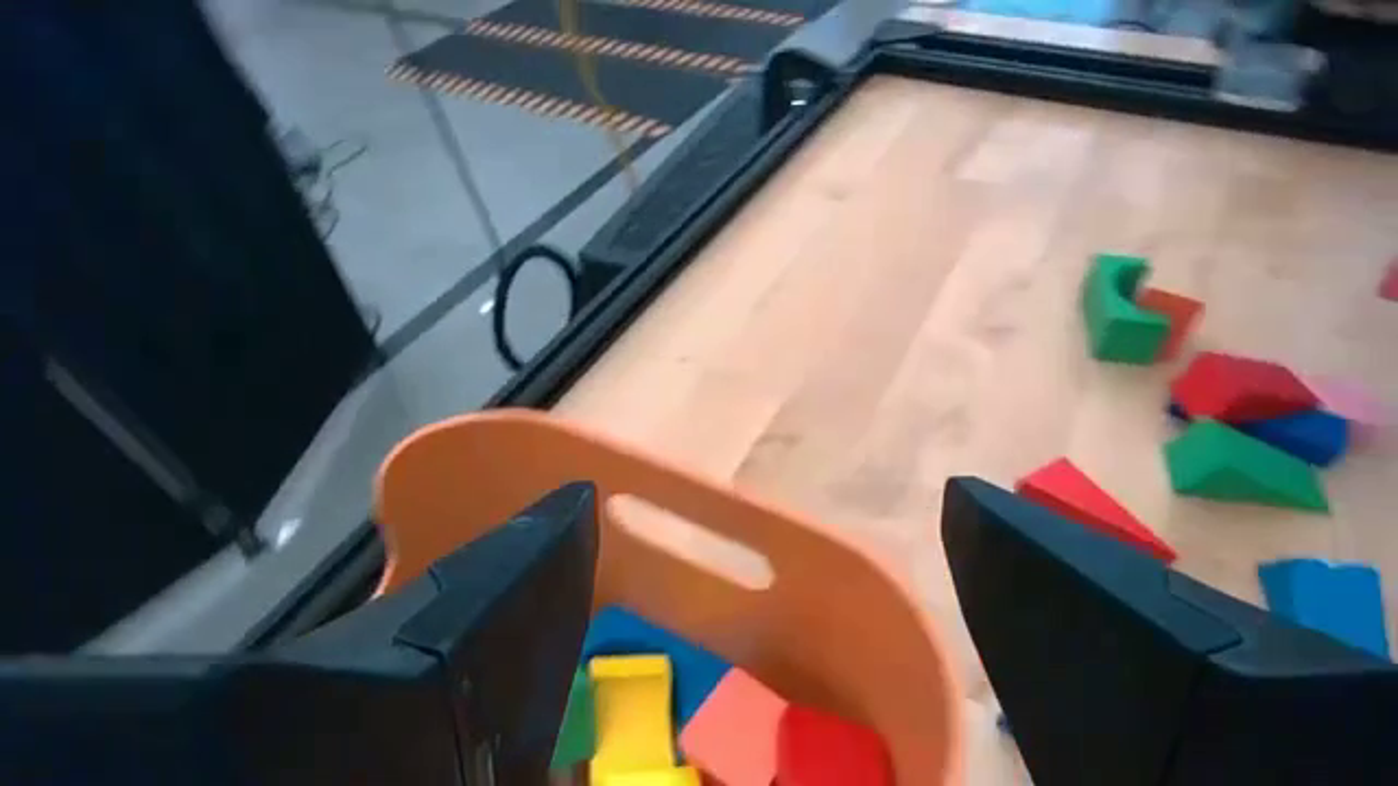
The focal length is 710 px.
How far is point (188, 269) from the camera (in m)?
1.174
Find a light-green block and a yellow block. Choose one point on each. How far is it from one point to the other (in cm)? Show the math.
Light-green block: at (1230, 468), depth ≈ 31.6 cm
Yellow block: at (628, 677), depth ≈ 25.7 cm
Difference in the image plane ≈ 27.4 cm
Depth difference = 31.6 - 25.7 = 5.9 cm
Distance = sqrt(difference in the image plane^2 + depth difference^2) = sqrt(27.4^2 + 5.9^2) = 28.0 cm
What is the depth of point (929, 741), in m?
0.172
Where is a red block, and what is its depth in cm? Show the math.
Location: (1230, 389)
Opposite edges: (1241, 422), (1249, 359)
Span in pixels = sqrt((1249 - 1241)^2 + (422 - 359)^2) = 64 px
True span ≈ 3.0 cm
Depth = focal length * true span / span in pixels = 710 * 3.0 / 64 = 33.3 cm
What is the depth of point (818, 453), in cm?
36.2
